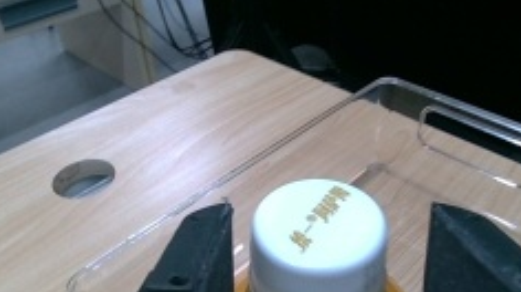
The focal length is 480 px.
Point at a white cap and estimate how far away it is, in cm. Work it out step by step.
Pixel: (316, 275)
Edges: (253, 252), (385, 258)
Apparent size = √((385 - 253)² + (258 - 252)²) = 132 px
Real size ≈ 2.5 cm
Depth = focal length · real size / apparent size = 480 · 2.5 / 132 = 9.1 cm
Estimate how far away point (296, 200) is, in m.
0.097
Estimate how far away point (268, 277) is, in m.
0.090
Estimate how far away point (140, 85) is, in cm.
165.5
